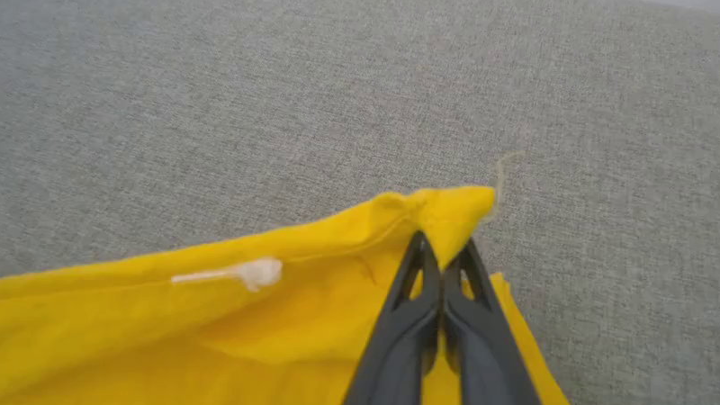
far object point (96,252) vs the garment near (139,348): point (96,252)
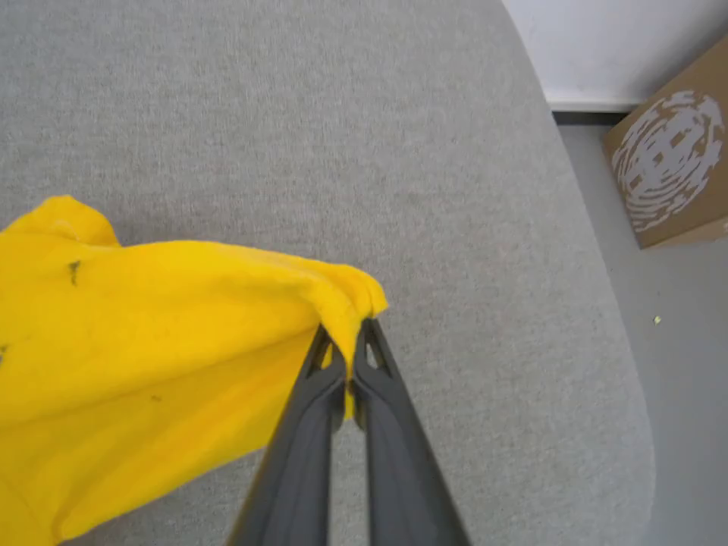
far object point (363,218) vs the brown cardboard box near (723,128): the brown cardboard box near (723,128)
